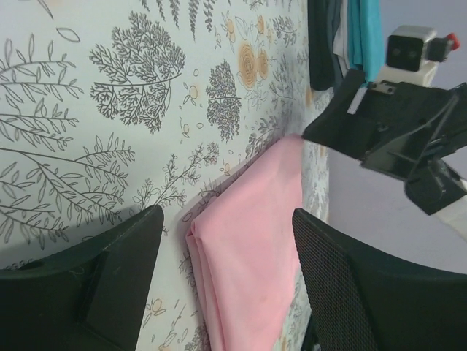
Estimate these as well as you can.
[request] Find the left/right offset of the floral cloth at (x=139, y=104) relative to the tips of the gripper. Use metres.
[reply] 0.045 meters to the left
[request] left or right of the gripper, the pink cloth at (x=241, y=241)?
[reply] Right
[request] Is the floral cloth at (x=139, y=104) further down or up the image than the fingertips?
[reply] Up
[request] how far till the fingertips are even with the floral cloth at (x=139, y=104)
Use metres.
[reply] About 0.042 meters
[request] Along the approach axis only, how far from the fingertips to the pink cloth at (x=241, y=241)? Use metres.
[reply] About 0.023 meters
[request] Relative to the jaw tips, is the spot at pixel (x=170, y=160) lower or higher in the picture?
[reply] Higher
